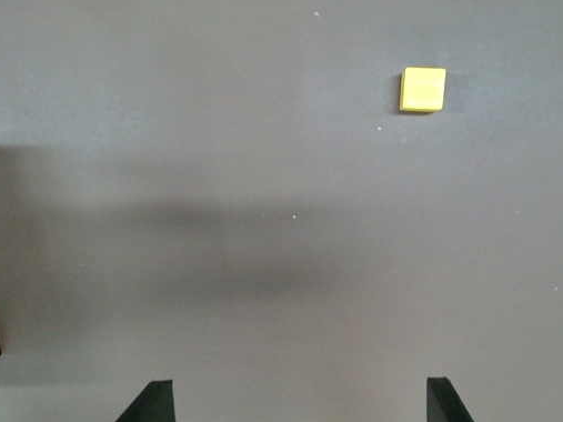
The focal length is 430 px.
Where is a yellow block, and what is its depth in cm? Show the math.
Location: (421, 83)
Endpoints: (421, 112), (424, 68)
Size in the image = √((424 - 421)² + (112 - 68)²) = 44 px
Real size ≈ 5.2 cm
Depth = focal length × real size / size in the image = 430 × 5.2 / 44 = 50.8 cm
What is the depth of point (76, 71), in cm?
61.0
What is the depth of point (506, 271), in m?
0.615
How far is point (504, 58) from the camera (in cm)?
55.8
